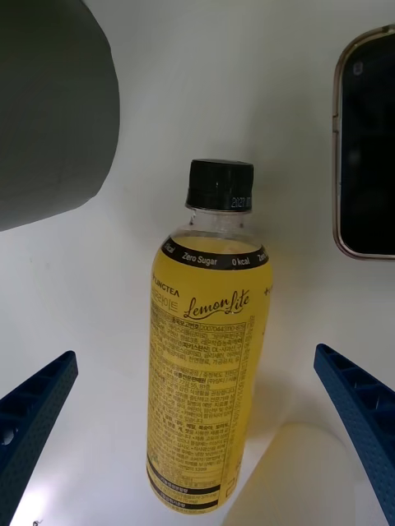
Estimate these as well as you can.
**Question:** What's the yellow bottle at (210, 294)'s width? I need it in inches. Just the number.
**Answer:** 2.3

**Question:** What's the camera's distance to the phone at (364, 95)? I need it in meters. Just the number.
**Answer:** 0.111

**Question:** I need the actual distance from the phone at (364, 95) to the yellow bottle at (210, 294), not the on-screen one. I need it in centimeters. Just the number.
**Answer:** 9.4

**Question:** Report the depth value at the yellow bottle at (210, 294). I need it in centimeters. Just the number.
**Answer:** 14.2

